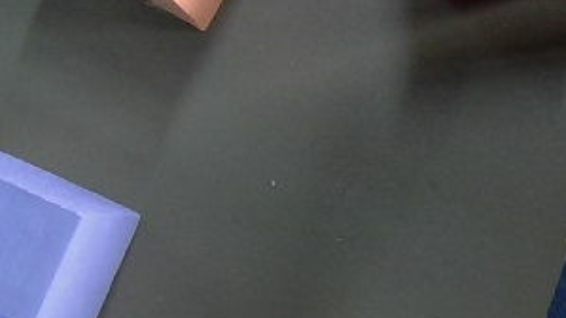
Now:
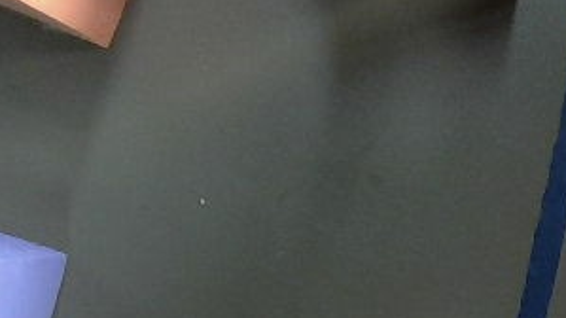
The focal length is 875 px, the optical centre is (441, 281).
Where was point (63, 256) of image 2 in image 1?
[138, 217]
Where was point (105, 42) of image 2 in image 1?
[203, 27]
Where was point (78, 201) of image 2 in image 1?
[157, 168]
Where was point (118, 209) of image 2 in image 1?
[194, 180]
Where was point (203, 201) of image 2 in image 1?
[273, 183]
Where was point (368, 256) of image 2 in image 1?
[417, 252]
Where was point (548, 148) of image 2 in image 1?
out of view
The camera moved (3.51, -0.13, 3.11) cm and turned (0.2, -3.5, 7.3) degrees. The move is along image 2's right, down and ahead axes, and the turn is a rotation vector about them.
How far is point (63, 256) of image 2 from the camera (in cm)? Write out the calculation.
In image 1: (138, 217)
Lens distortion: small
Without the rotation = (138, 217) rotated by (-0.2, 3.5, -7.3) degrees = (191, 256)
Shift in x = 191 − 63 = 128 px
Pixels from centre = 191 − 441 = -250 px
Depth = (focal length × move right − pixels from centre × move ahead) ÷ shift = (875 × 3.51 − (-250) × 3.11) ÷ 128 = (3071.25 − (-777.5)) ÷ 128 = 3848.75 ÷ 128 = 30.1 cm
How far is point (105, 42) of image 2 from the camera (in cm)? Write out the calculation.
In image 1: (203, 27)
Lens distortion: small
Without the rotation = (203, 27) rotated by (-0.2, 3.5, -7.3) degrees = (230, 63)
Shift in x = 230 − 105 = 125 px
Pixels from centre = 230 − 441 = -211 px
Depth = (focal length × move right − pixels from centre × move ahead) ÷ shift = (875 × 3.51 − (-211) × 3.11) ÷ 125 = (3071.25 − (-656.21)) ÷ 125 = 3727.46 ÷ 125 = 29.8 cm
